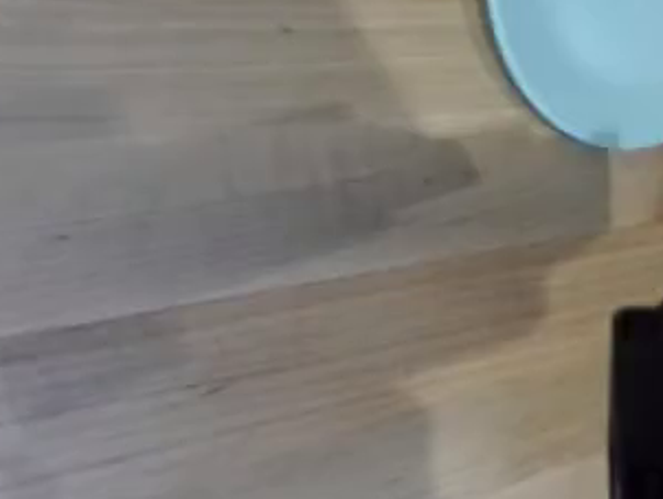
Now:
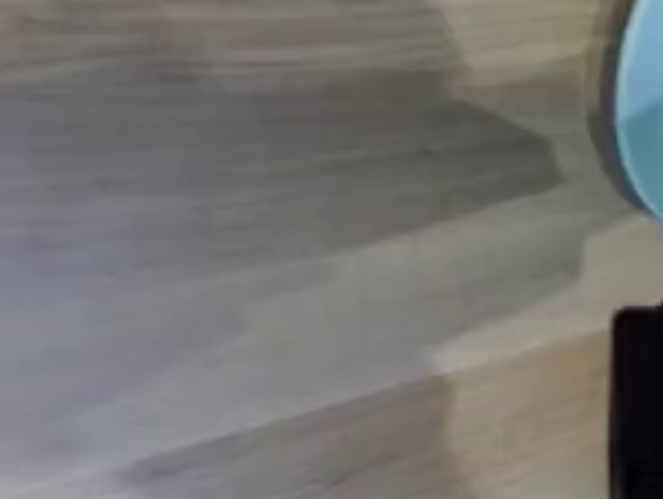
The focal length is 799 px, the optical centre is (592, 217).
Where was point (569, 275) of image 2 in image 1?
[465, 176]
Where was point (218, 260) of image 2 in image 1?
[61, 125]
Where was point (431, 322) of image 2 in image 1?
[307, 219]
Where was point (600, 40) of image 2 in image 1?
out of view
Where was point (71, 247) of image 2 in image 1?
out of view
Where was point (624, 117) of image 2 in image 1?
[497, 8]
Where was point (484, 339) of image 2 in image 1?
[368, 244]
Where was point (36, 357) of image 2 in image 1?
out of view
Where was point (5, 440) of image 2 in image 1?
out of view
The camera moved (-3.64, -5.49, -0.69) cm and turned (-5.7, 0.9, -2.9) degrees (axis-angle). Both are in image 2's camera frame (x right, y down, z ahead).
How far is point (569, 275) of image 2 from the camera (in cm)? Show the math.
In image 1: (465, 176)
Lens distortion: small
Without the rotation = (465, 176) rotated by (5.7, -0.9, 2.9) degrees = (455, 89)
Parallax in y = 89 - 275 = -186 px
Pixels from centre = 89 - 217 = -128 px
Depth = (focal length * move down - pixels from centre * move ahead) / parallax = (799 * (-5.49) - (-128) * (-0.69)) / (-186) = (-4386.51 - 88.32) / (-186) = -4474.83 / (-186) = 24.1 cm
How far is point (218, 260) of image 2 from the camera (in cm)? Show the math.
In image 1: (61, 125)
Lens distortion: small
Without the rotation = (61, 125) rotated by (5.7, -0.9, 2.9) degrees = (40, 14)
Parallax in y = 14 - 260 = -246 px
Pixels from centre = 14 - 217 = -203 px
Depth = (focal length * move down - pixels from centre * move ahead) / parallax = (799 * (-5.49) - (-203) * (-0.69)) / (-246) = (-4386.51 - 140.07) / (-246) = -4526.58 / (-246) = 18.4 cm
